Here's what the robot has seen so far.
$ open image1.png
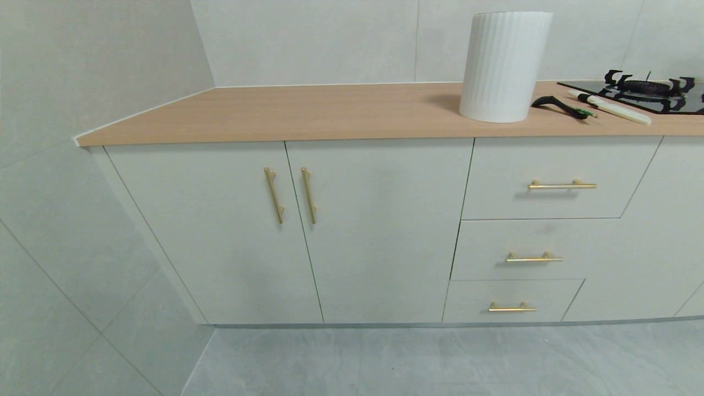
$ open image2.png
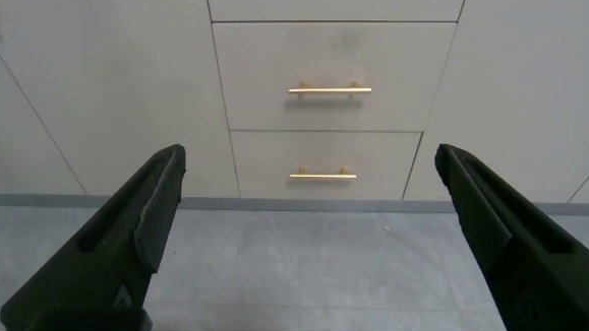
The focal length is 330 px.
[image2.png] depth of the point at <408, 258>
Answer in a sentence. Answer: The range from the camera to the point at <408, 258> is 852 millimetres.
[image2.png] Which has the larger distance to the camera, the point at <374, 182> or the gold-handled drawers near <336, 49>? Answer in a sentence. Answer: Depth comparison of the point at <374, 182> and the gold-handled drawers near <336, 49>: the farther is the point at <374, 182>.
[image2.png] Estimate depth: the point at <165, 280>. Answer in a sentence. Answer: The range from the camera to the point at <165, 280> is 783 millimetres.
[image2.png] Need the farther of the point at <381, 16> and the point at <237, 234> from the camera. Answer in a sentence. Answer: Of the point at <381, 16> and the point at <237, 234>, the one sitting further away is the point at <237, 234>.
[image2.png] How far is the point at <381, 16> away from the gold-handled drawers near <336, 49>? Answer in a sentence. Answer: The gold-handled drawers near <336, 49> lies at a distance from the point at <381, 16> of about 93 millimetres.
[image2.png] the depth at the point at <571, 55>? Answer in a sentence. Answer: Along the camera's viewing axis, the point at <571, 55> is 619 millimetres out.
